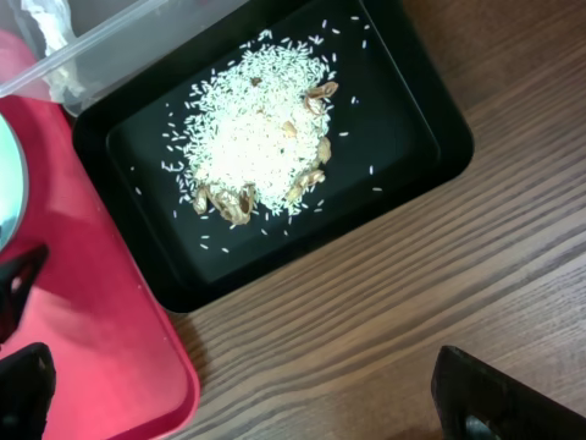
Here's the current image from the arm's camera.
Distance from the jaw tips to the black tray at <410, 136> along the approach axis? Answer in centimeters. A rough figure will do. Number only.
25
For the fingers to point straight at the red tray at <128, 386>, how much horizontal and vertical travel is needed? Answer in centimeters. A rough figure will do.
11 to the left, 23 down
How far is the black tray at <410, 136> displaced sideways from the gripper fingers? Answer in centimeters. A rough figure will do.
13 to the right
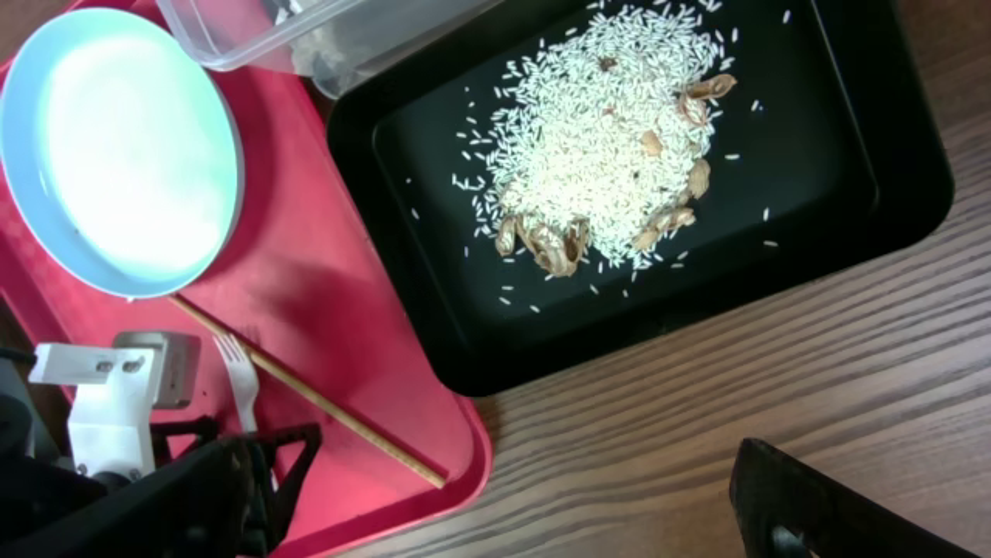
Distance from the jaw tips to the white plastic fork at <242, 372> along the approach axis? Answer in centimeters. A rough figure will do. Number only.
23
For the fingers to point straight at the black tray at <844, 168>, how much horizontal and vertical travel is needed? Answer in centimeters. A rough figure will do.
19 to the right, 1 up
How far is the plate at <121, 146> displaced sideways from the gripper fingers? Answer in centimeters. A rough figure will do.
26 to the left
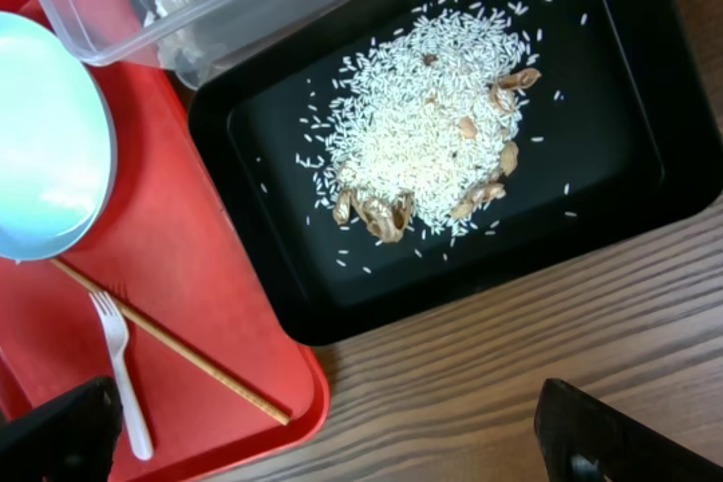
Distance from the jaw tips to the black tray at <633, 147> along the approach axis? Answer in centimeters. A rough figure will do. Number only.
19
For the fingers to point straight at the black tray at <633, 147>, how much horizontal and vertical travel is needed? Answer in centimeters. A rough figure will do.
19 to the right, 1 up
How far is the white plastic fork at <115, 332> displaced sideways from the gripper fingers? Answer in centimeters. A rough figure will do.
18 to the left
